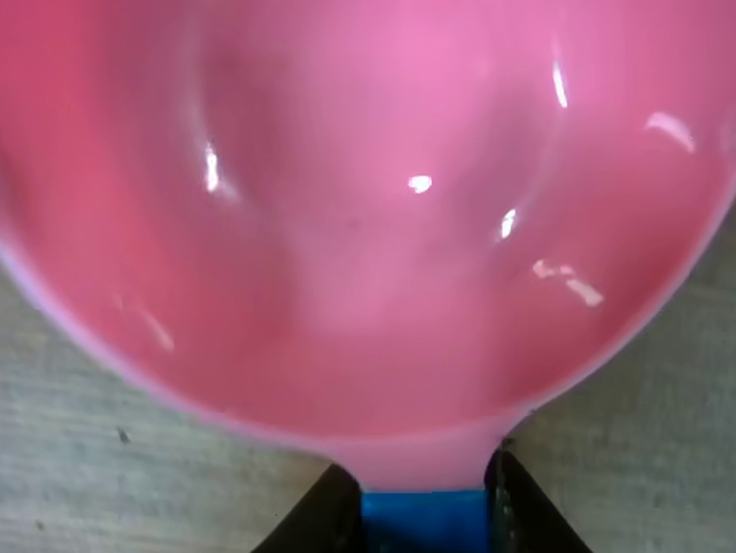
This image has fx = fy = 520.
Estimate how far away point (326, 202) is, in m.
0.083
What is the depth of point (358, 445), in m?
0.078
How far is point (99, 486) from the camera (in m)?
0.096
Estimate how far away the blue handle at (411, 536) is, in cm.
7.3
